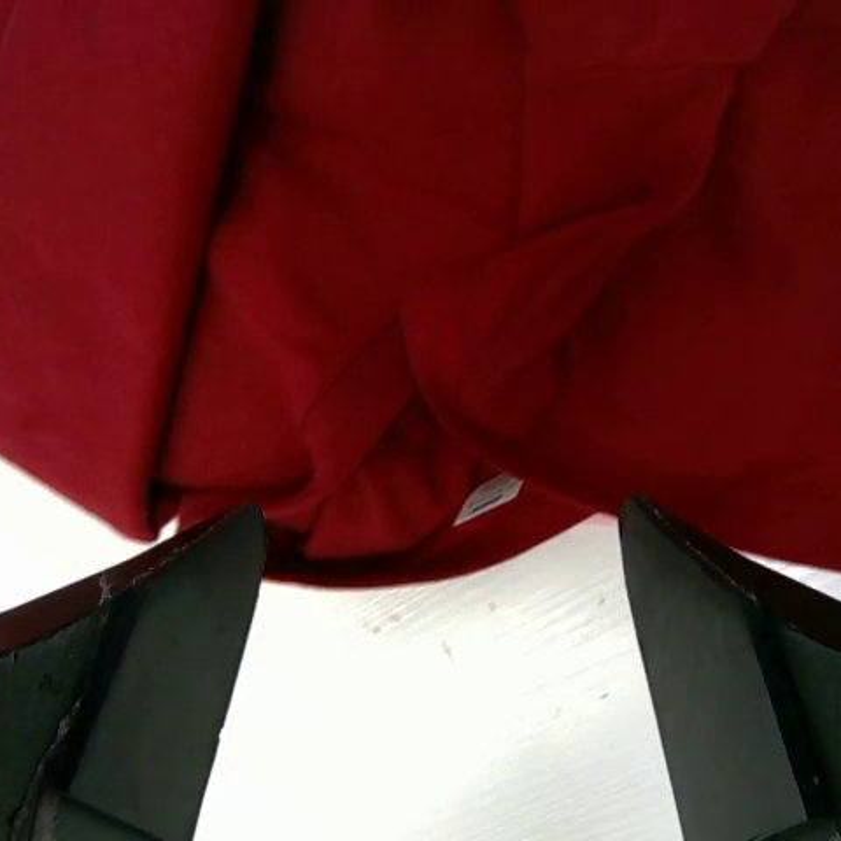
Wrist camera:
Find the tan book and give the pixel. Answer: I don't see any tan book in this image.
Locate a dark red t-shirt and estimate the distance from the camera (centimetres). Answer: <482, 244>, 18.9 centimeters
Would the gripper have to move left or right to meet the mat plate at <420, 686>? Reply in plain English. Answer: I don't see any mat plate in this image.
